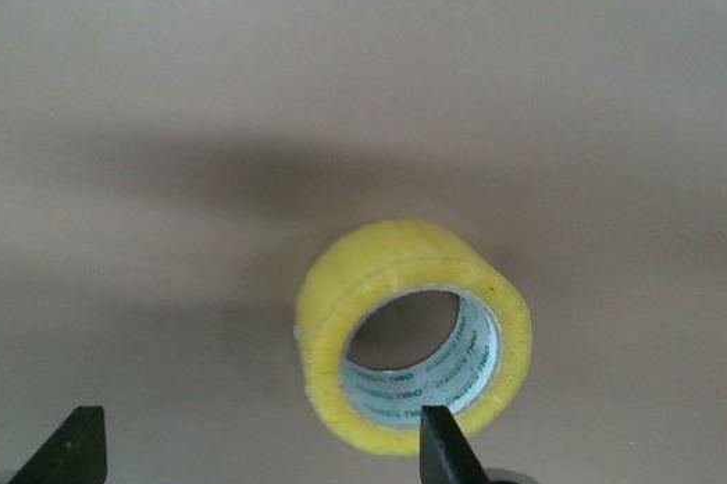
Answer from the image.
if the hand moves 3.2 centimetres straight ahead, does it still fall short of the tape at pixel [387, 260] yep
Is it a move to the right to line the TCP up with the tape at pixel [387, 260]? yep
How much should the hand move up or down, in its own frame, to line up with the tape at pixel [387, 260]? up: 3.6 centimetres
